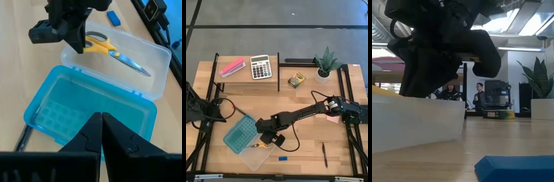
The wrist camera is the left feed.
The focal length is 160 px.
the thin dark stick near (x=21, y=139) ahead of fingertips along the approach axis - 15 centimetres
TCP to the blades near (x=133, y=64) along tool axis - 25 centimetres
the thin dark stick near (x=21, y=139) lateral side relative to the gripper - left
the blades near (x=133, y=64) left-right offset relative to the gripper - right by 9 centimetres
